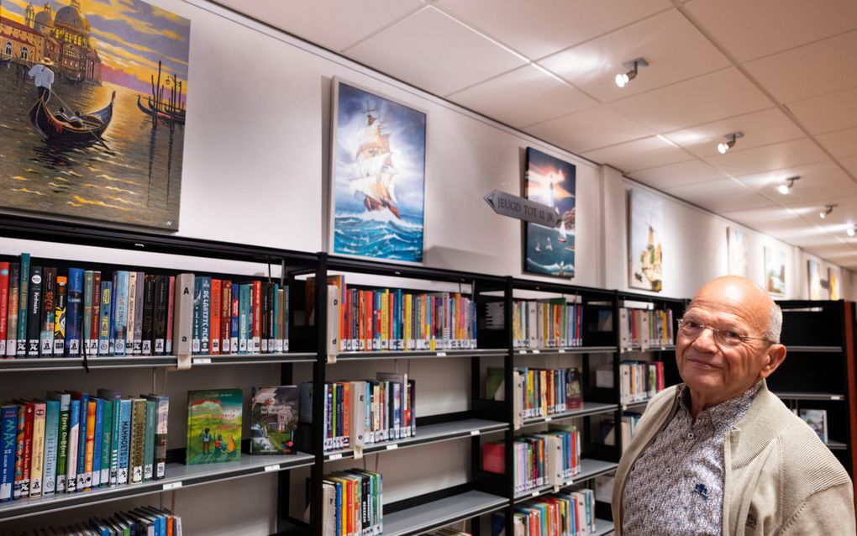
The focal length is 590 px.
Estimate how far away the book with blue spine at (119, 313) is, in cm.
202.3
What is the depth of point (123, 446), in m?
1.995
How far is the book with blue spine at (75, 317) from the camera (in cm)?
192.0
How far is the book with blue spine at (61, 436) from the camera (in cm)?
187.4
